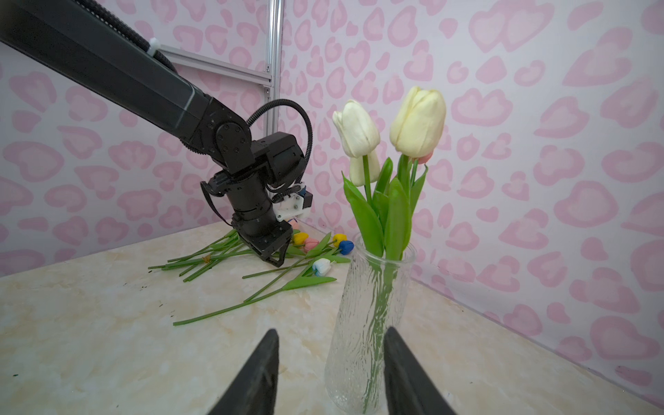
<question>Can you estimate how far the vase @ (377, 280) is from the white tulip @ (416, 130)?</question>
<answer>About 136mm apart.</answer>
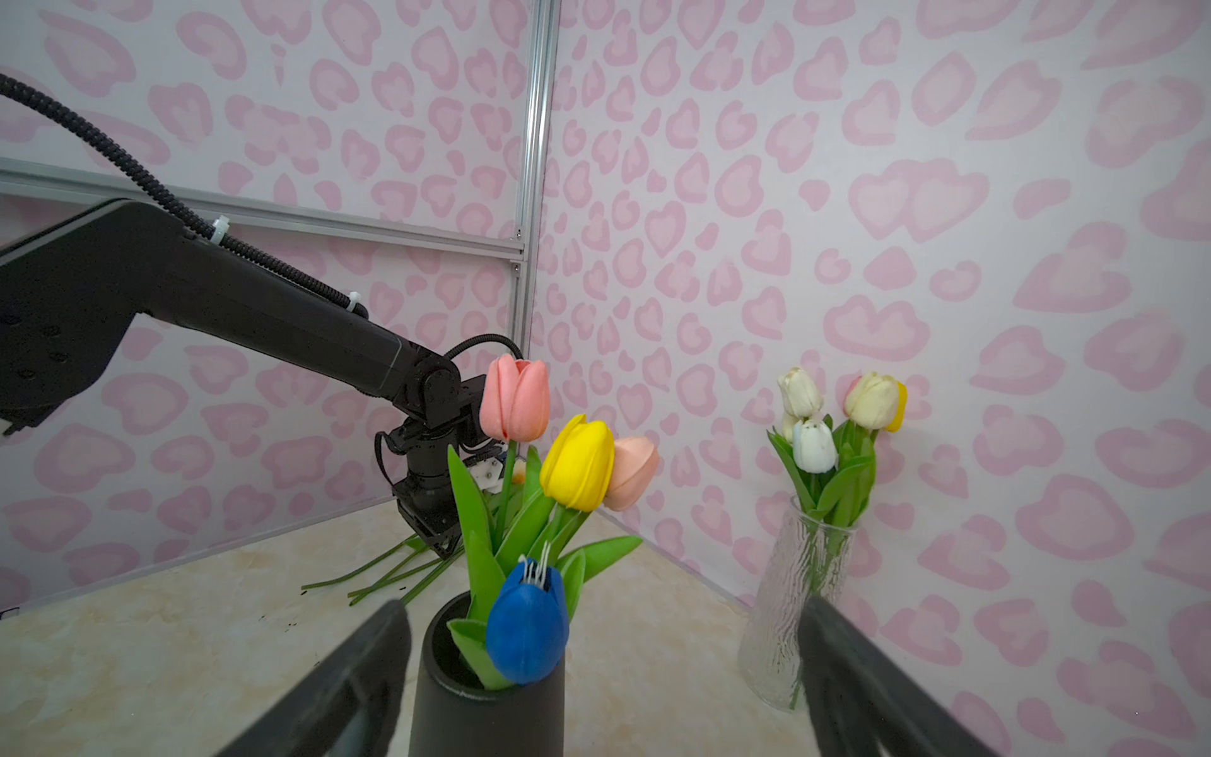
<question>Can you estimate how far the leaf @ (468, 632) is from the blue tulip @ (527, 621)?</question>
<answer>About 36mm apart.</answer>
